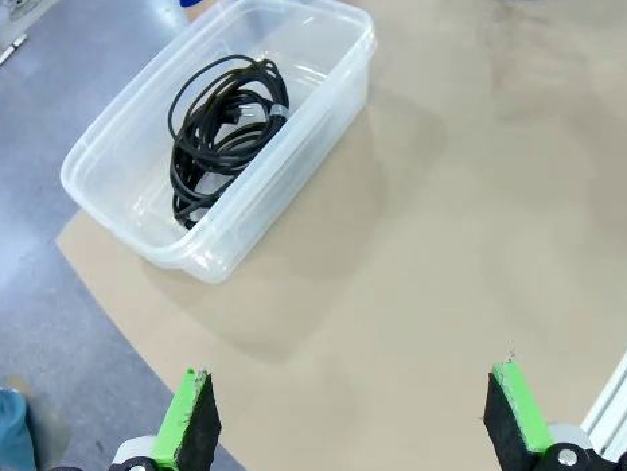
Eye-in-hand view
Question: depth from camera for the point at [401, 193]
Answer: about 50.5 centimetres

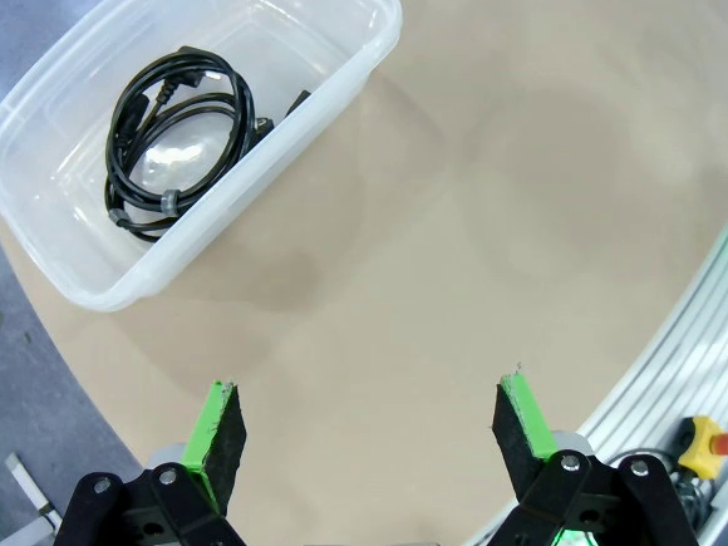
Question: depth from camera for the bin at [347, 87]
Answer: about 31.5 centimetres

